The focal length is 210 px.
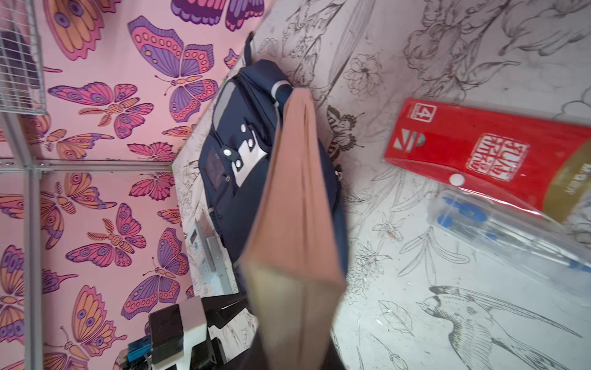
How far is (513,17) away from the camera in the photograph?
0.20 meters

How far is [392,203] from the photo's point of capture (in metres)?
0.28

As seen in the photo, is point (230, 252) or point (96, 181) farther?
point (96, 181)

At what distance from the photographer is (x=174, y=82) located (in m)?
0.56

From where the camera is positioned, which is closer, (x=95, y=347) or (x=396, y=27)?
(x=396, y=27)

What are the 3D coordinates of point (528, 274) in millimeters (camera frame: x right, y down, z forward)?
(225, 83, 197)

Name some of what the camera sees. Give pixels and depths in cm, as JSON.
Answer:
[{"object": "red packet", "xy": [489, 153], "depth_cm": 20.6}]

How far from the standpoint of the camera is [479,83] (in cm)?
21.6

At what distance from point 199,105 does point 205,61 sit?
0.17 m

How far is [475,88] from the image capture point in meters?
0.22

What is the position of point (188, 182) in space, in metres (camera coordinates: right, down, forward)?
(-0.374, 0.007, 0.766)

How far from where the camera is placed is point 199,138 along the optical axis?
27.16 inches

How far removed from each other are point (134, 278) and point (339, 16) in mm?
927

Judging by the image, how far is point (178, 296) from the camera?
79.3 cm

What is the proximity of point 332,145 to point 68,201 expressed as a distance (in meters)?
0.88

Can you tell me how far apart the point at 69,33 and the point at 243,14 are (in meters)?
0.34

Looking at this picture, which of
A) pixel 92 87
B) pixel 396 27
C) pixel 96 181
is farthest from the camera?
pixel 96 181

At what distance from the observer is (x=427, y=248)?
253mm
